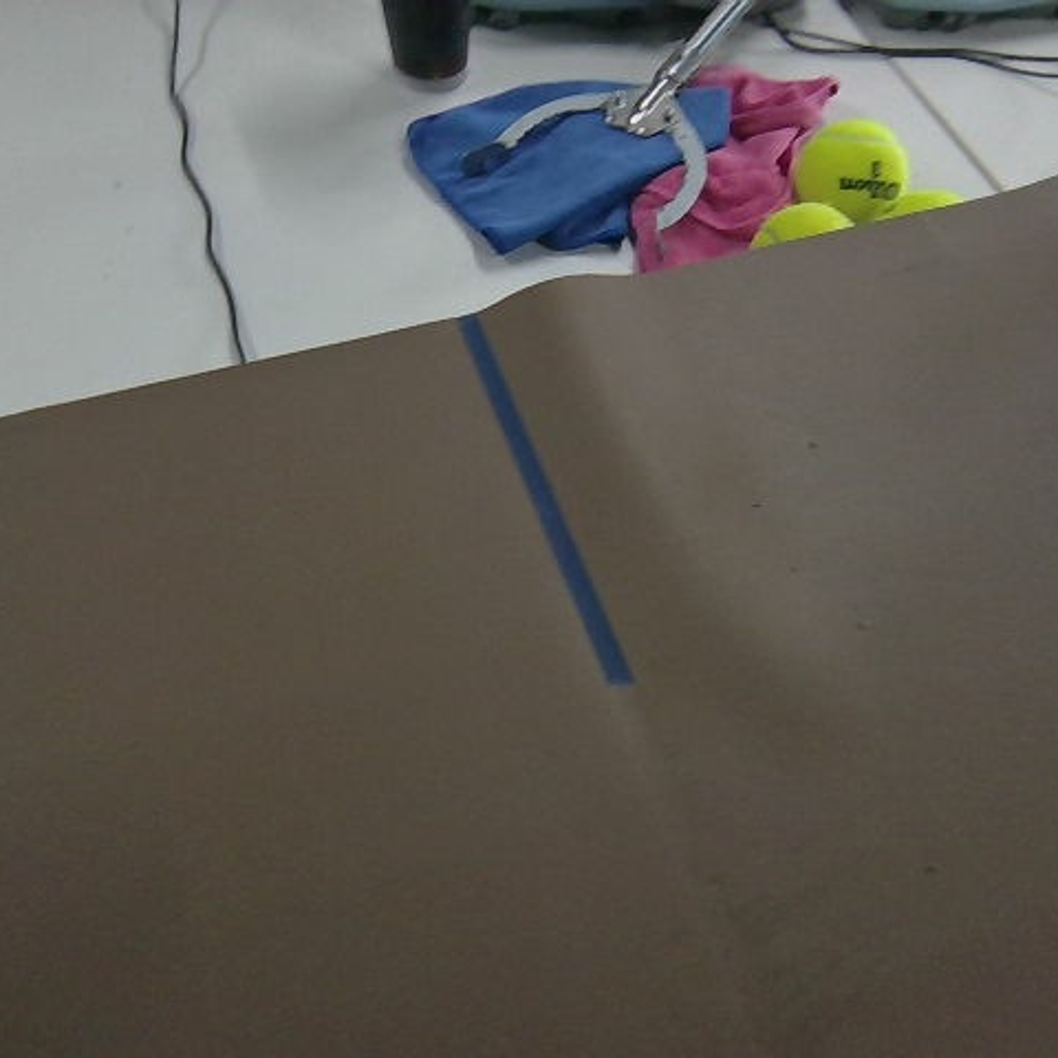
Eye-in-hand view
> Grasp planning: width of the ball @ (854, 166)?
64 mm
